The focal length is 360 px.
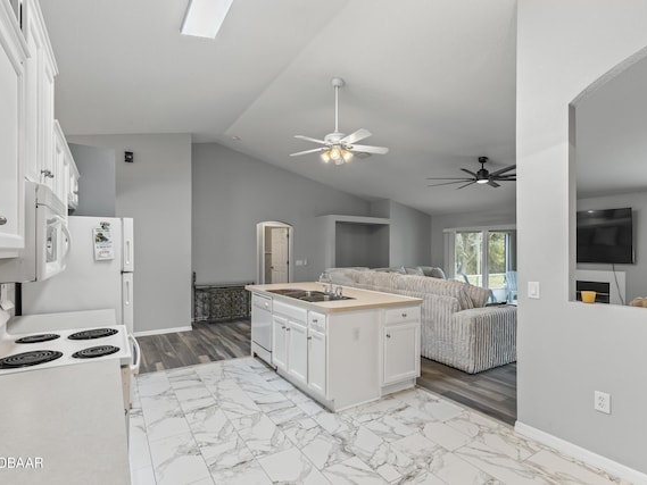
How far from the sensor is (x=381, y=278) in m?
4.96

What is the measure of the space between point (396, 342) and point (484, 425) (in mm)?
879

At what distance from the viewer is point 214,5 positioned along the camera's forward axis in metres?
2.53

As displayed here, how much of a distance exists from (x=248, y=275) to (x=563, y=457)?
5.75m

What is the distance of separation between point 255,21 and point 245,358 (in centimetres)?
349

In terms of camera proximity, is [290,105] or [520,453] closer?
[520,453]

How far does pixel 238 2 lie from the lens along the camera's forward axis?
103 inches

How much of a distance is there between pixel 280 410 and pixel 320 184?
600 cm

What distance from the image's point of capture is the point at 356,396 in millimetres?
2994

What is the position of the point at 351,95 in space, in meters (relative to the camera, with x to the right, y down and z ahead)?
(0.34, -1.76, 4.31)

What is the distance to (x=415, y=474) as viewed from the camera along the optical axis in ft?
6.90

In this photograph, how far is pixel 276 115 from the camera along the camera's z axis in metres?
5.13

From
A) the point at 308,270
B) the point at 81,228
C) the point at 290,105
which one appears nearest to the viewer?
the point at 81,228

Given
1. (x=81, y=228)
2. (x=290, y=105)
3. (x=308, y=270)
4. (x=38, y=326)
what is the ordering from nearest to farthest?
(x=38, y=326)
(x=81, y=228)
(x=290, y=105)
(x=308, y=270)

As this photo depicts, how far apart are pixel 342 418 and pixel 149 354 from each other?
2788mm

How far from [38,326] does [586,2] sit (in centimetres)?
386

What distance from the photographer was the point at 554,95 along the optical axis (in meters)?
2.36

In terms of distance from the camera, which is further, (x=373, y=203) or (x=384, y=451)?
(x=373, y=203)

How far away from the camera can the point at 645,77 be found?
313 cm

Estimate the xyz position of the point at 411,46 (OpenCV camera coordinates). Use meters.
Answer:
(0.78, -1.76, 3.22)

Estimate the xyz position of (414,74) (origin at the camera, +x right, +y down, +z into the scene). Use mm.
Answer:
(915, -1698, 3633)

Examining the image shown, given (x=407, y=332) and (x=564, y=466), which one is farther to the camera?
(x=407, y=332)

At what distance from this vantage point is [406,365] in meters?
3.26
